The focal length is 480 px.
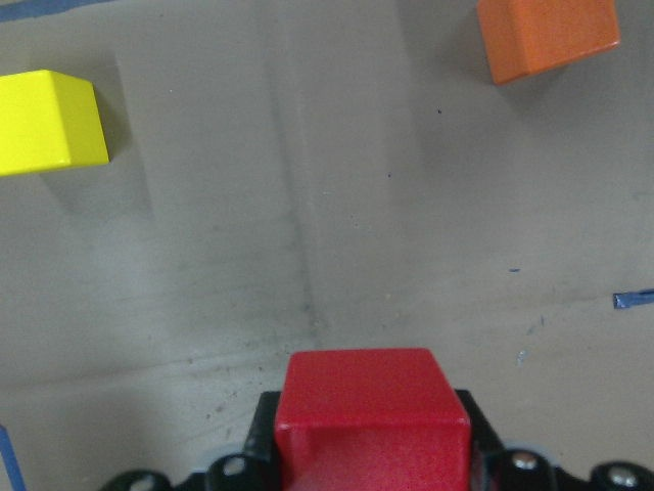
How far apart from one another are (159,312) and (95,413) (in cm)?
9.1

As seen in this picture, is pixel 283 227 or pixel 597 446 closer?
pixel 283 227

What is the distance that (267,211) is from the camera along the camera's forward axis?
30.5 centimetres

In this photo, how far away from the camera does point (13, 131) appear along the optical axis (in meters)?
0.25

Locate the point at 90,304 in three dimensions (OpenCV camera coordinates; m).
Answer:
(-0.160, 0.039, 0.318)

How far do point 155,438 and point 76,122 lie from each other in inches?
8.62

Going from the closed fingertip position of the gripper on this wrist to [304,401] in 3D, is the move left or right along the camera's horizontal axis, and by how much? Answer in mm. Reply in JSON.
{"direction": "left", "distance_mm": 19}

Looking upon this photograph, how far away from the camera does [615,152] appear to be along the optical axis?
11.67 inches

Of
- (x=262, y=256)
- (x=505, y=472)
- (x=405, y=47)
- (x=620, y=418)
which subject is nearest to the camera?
(x=505, y=472)

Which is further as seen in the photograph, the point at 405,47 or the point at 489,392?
the point at 489,392

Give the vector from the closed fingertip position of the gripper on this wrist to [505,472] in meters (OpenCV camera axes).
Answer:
(0.028, -0.007, -0.053)

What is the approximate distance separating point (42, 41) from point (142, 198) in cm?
10.9

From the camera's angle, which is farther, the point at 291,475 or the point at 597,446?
the point at 597,446

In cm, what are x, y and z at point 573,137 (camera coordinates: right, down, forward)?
(15.2, -6.7, 29.5)

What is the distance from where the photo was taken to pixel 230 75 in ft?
0.95

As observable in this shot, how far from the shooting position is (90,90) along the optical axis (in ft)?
0.94

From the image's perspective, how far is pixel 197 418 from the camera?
334 millimetres

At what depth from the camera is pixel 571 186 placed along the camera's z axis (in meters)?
0.30

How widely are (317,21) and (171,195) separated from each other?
13.9 cm

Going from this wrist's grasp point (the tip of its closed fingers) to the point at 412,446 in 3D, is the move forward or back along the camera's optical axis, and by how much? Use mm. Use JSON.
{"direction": "back", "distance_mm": 38}

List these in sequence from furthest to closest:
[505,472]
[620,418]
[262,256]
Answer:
[620,418] > [262,256] > [505,472]

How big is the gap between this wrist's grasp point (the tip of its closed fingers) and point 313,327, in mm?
162

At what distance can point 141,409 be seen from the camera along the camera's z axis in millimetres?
333

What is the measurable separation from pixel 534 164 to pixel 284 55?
0.17 metres

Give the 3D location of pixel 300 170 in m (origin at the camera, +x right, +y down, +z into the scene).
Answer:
(-0.018, -0.047, 0.299)

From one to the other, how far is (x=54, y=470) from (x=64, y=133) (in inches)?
9.77

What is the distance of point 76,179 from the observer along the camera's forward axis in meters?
0.30
